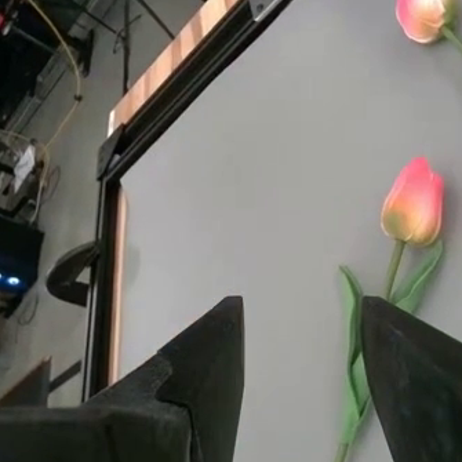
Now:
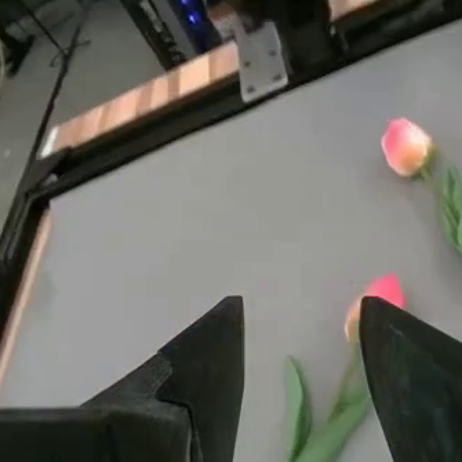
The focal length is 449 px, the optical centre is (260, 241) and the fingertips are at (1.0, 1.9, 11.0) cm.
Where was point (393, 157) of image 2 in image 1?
[410, 26]
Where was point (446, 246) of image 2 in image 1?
out of view
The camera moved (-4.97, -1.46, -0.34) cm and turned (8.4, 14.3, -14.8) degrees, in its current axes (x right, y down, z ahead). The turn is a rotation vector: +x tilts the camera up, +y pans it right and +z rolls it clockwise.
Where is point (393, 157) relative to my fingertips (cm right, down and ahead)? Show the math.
In image 1: (410, 26)
Lens distortion: small
Without the rotation = (410, 26) rotated by (-8.4, -14.3, 14.8) degrees = (325, 138)
Shift in x = 325 − 393 = -68 px
Pixels from centre = 325 − 260 = 65 px
Depth = (focal length × move right − pixels from centre × move ahead) / shift = (449 × (-4.97) − 65 × (-0.34)) / (-68) = (-2231.53 − (-22.1)) / (-68) = -2209.43 / (-68) = 32.5 cm
Right of the camera = (x − centre x) × depth / focal length = (393 − 260) × 32.5 / 449 = 9.6 cm
Down from the camera = (y − centre y) × depth / focal length = (157 − 241) × 32.5 / 449 = -6.1 cm
Offset = (right, down, depth) − fingertips = (9.6, -6.1, 32.5) − (1.0, 1.9, 11.0) = (8.6, -8.0, 21.5) cm
Between the fingers? no
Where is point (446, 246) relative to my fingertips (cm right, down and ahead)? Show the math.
In image 1: out of view, so can't triangulate
Estimated depth ≈ 28.7 cm
Right of the camera = (x − centre x) × depth / focal length = (446 − 260) × 28.7 / 449 = 11.9 cm
Down from the camera = (y − centre y) × depth / focal length = (246 − 241) × 28.7 / 449 = 0.3 cm
Offset = (right, down, depth) − fingertips = (11.9, 0.3, 28.7) − (1.0, 1.9, 11.0) = (10.9, -1.6, 17.7) cm
Between the fingers? no
